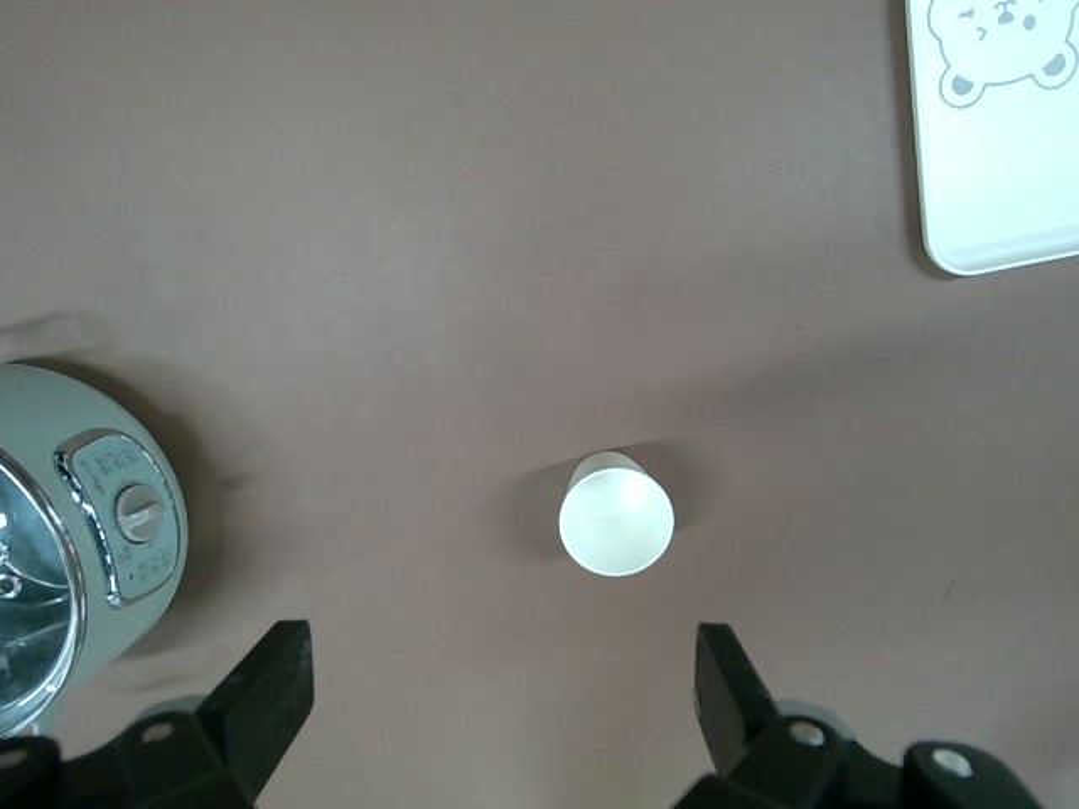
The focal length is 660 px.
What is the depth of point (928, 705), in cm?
55.5
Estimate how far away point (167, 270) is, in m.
0.495
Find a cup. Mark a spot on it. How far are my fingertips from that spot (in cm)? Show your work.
Where the fingertips would meet: at (503, 658), depth ≈ 16.4 cm
Cup: at (616, 518), depth ≈ 43.7 cm
Forward = object depth - fingertip depth = 43.7 - 16.4 = 27.3 cm
Right of the fingertips ≈ 5.8 cm
Down from the fingertips ≈ 0.9 cm
Straight-line distance = √(forward² + right² + down²) = √(27.3² + 5.8² + 0.9²) = 27.9 cm
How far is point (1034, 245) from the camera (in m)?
0.474
